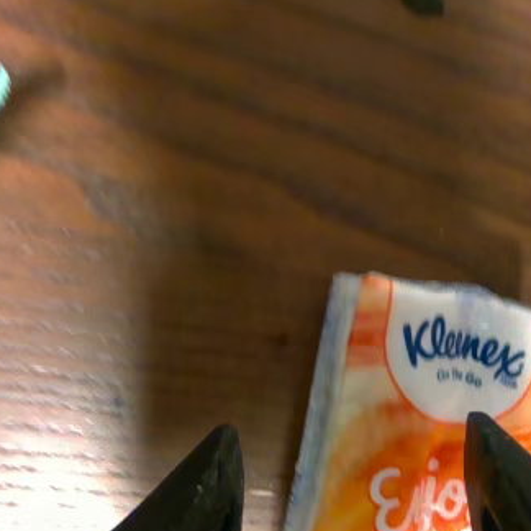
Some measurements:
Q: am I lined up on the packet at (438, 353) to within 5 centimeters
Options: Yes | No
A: Yes
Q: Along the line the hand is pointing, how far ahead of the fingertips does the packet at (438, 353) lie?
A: 0.6 inches
